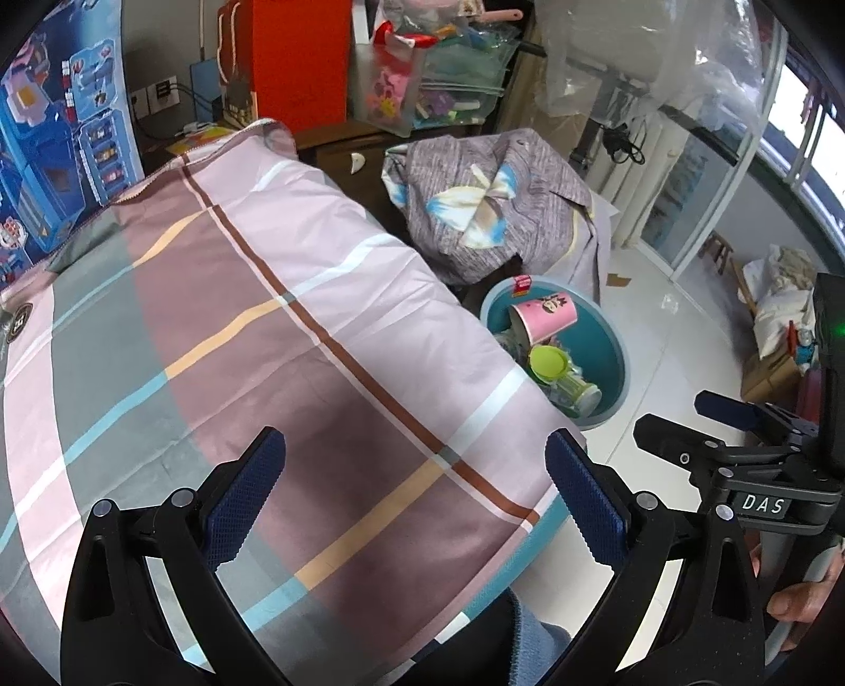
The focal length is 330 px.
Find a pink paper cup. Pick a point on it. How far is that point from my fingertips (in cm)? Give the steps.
Where the fingertips would meet: at (412, 427), depth: about 13.1 cm
Pink paper cup: at (535, 320), depth: about 41.8 cm
Forward = object depth - fingertip depth = 41.8 - 13.1 = 28.7 cm
Right of the fingertips: about 16.6 cm
Down from the fingertips: about -6.5 cm
Total distance = sqrt(forward^2 + right^2 + down^2) = sqrt(28.7^2 + 16.6^2 + (-6.5)^2) = 33.8 cm
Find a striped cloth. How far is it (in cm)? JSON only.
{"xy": [233, 298], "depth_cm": 28.5}
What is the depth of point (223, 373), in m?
0.240
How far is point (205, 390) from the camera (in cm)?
22.9
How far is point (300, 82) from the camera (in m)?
0.445
